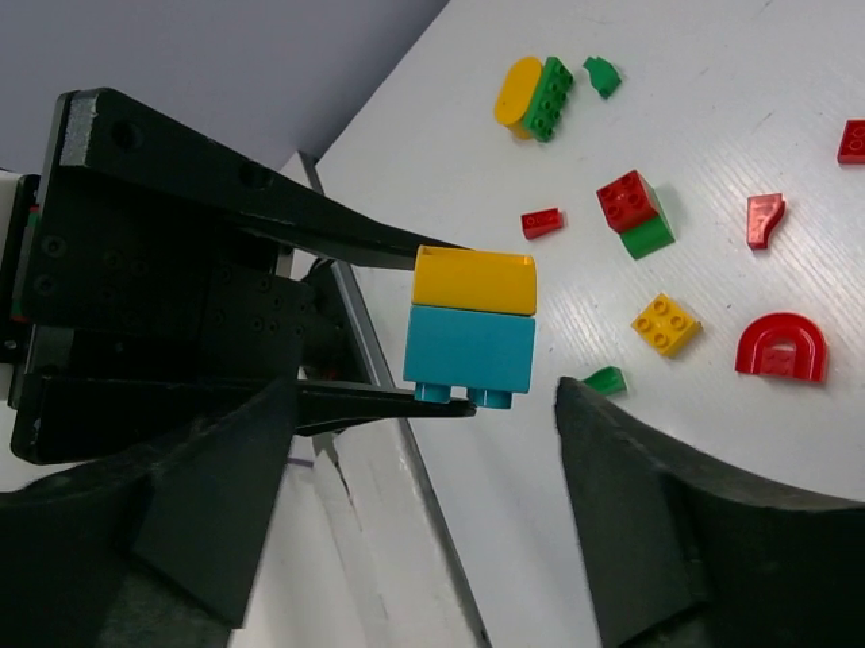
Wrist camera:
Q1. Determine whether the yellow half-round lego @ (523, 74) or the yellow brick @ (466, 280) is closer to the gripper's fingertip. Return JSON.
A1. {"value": "yellow brick"}

